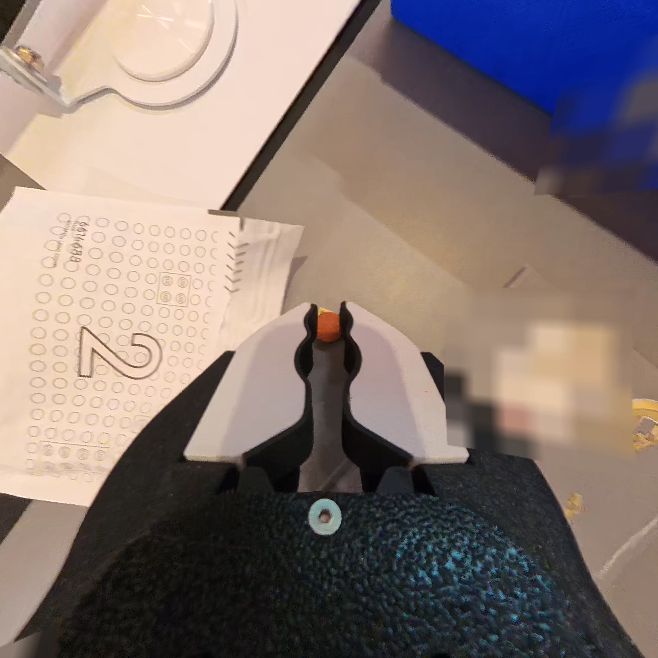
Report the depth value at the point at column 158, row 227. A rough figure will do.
Looks like 15 centimetres.

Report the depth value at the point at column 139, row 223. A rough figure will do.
Looks like 15 centimetres.

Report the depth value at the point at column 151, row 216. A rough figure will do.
Looks like 15 centimetres.

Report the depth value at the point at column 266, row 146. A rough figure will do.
Looks like 15 centimetres.

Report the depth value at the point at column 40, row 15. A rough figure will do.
Looks like 16 centimetres.

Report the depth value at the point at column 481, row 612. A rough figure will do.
Looks like 4 centimetres.

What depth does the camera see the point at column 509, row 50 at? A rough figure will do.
It's roughly 12 centimetres from the lens.

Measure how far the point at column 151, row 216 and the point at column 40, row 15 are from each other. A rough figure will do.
Estimated: 14 centimetres.

